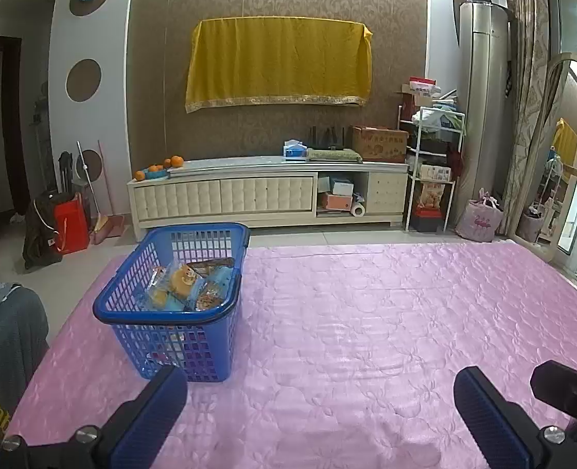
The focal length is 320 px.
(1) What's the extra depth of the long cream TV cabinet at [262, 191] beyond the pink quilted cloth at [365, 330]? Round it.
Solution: 1.4 m
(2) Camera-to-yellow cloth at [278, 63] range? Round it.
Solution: 1.8 m
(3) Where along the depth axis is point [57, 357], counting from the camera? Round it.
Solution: 0.4 m
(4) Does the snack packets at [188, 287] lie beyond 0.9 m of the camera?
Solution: No
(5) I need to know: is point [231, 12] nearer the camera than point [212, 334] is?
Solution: No
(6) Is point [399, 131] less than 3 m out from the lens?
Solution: Yes
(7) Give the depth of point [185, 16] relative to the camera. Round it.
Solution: 1.6 m
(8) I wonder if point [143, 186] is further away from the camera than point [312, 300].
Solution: Yes
